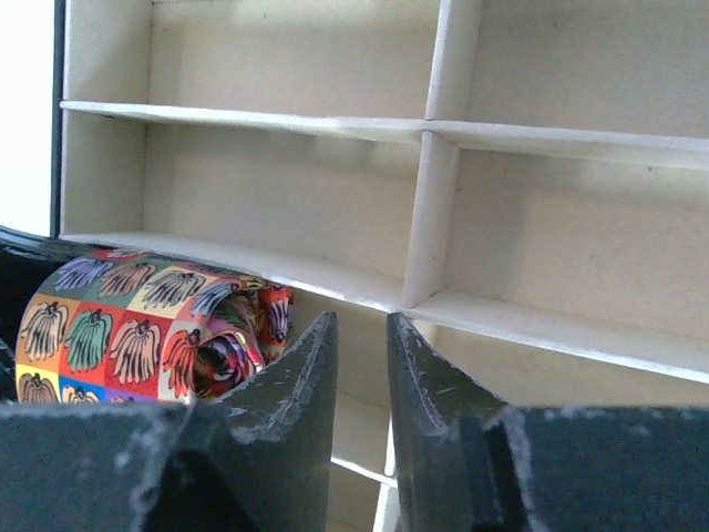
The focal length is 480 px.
deeper object, point (x=127, y=36) vs point (x=246, y=401)	Point (x=127, y=36)
depth of point (x=398, y=275)	20 cm
larger camera distance point (x=421, y=282) or point (x=365, y=198)	Point (x=365, y=198)
more distant of point (x=62, y=58) / point (x=512, y=175)	Point (x=62, y=58)
